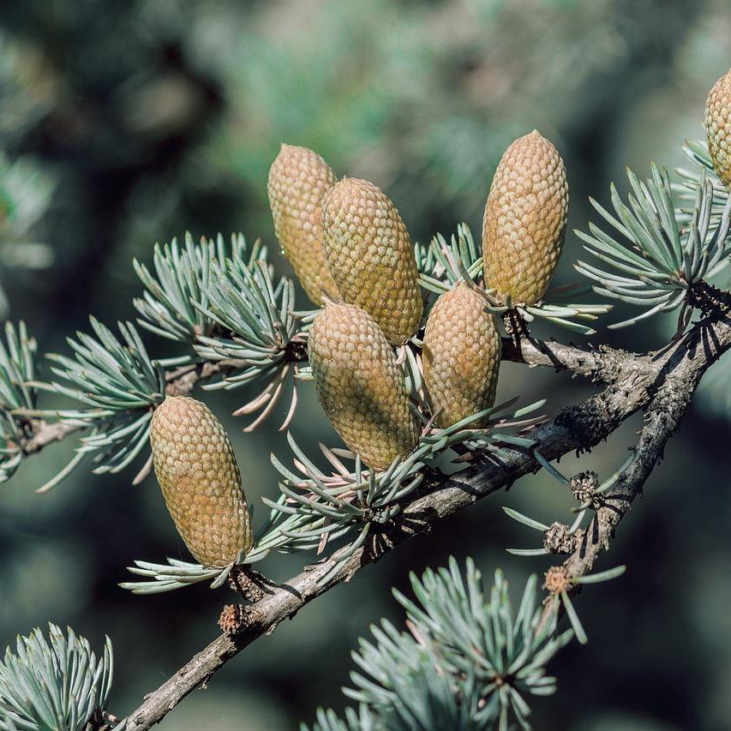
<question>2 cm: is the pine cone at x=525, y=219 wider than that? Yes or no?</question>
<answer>Yes</answer>
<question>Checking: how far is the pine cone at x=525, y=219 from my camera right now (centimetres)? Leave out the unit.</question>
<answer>36.6</answer>
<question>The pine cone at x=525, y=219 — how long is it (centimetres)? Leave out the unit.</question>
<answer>6.5</answer>
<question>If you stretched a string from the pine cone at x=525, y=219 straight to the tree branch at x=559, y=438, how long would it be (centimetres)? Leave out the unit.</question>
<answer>8.1</answer>
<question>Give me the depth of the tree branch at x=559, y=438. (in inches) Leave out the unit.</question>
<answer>13.9</answer>
